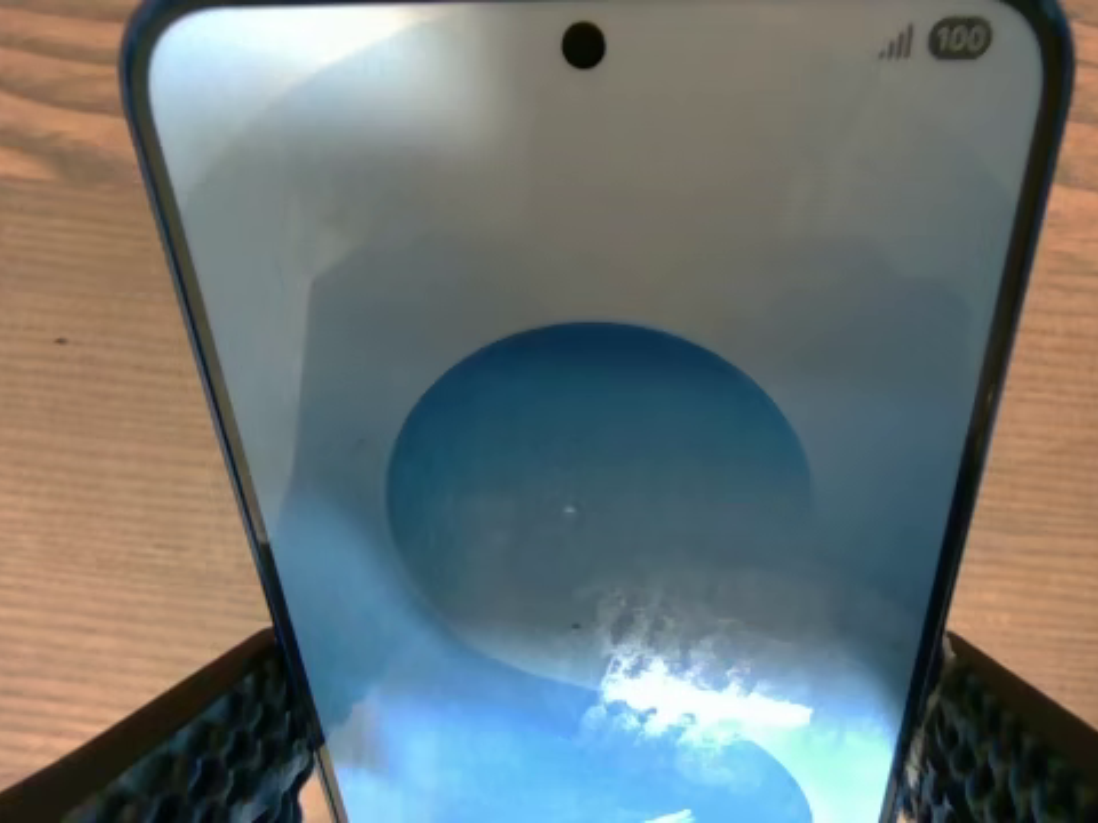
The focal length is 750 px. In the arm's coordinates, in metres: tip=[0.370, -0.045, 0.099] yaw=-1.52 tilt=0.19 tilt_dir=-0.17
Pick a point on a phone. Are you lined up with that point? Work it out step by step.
Phone: pixel (600, 243)
Where the gripper would land: (606, 675)
Offset right in the picture ≈ -0.001 m
Offset up in the picture ≈ 0.055 m
Picture right, in the arm's axes = (cos(yaw), sin(yaw)) = (cos(-1.52), sin(-1.52)) = (0.051, -0.999)
Picture up, in the arm's axes = (-sin(yaw), cos(yaw)) = (0.999, 0.051)
Move = offset right × picture right + offset up × picture up = -0.001 × (0.051, -0.999) + 0.055 × (0.999, 0.051) = (0.055, 0.004) m
Goal = tip + move = (0.370, -0.045) + (0.055, 0.004) = (0.425, -0.041) m
Distance to move = √(0.055² + 0.004²) = 0.055 m
Lined up (within 0.02 m)? 0.055 ≥ 0.02, so no
